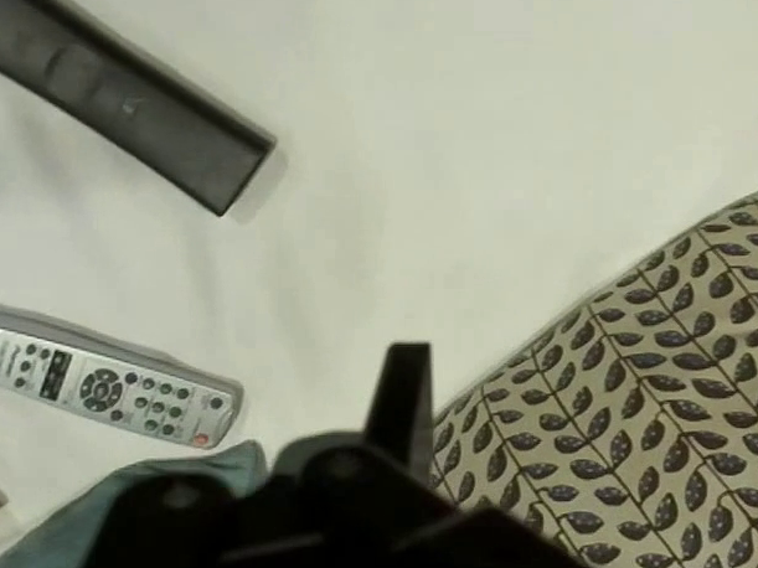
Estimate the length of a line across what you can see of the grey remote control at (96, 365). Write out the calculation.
Actual size: about 4.9 cm
Edges: (80, 414), (105, 338)
Size in pixels = sqrt((105 - 80)^2 + (414 - 338)^2) = 80 px
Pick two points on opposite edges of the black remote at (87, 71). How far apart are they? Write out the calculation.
Actual size: about 4.9 cm
Edges: (64, 109), (111, 34)
Size in pixels = sqrt((111 - 64)^2 + (109 - 34)^2) = 89 px
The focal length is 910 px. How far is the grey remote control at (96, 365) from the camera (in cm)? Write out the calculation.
Distance from the camera = focal length * actual size / size in pixels = 910 * 4.9 / 80 = 55.7 cm
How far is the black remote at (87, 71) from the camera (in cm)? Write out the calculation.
Distance from the camera = focal length * actual size / size in pixels = 910 * 4.9 / 89 = 50.1 cm
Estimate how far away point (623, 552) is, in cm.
50.1
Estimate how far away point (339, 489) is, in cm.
11.0
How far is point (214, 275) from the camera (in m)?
0.556
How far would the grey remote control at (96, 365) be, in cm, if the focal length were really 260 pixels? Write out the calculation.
Distance from the camera = focal length * actual size / size in pixels = 260 * 4.9 / 80 = 15.9 cm
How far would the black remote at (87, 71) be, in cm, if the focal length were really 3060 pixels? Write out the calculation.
Distance from the camera = focal length * actual size / size in pixels = 3060 * 4.9 / 89 = 168.5 cm
